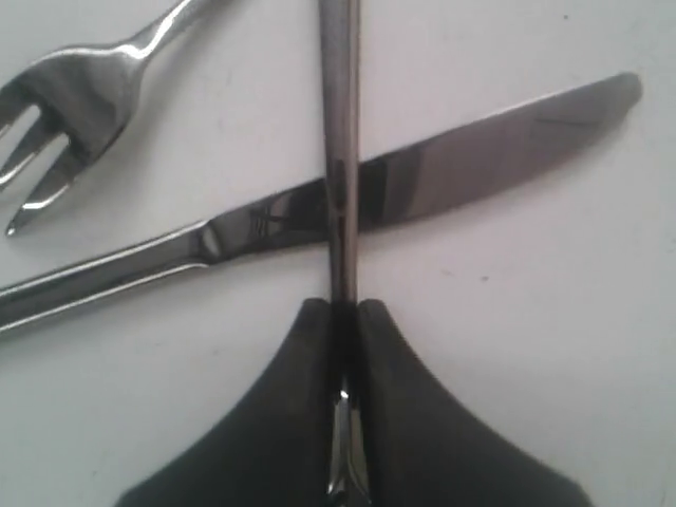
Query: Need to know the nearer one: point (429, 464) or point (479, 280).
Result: point (429, 464)
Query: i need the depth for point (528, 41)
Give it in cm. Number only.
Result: 11.9
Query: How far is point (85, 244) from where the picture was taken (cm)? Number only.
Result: 12.3
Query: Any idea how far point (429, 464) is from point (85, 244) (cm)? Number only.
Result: 9.3
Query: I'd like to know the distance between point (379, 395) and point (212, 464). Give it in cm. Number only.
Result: 2.9
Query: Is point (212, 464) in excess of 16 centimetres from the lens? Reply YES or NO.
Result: NO.
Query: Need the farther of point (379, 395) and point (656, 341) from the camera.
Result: point (656, 341)
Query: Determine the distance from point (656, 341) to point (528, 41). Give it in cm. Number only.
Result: 7.9
